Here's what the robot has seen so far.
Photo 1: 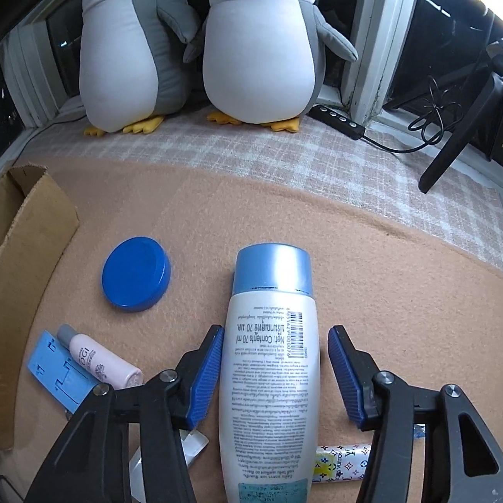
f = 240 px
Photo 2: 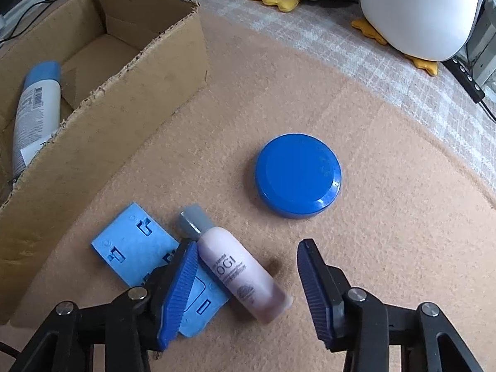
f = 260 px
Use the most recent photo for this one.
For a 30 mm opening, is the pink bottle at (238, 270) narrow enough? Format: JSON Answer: {"estimate": true}
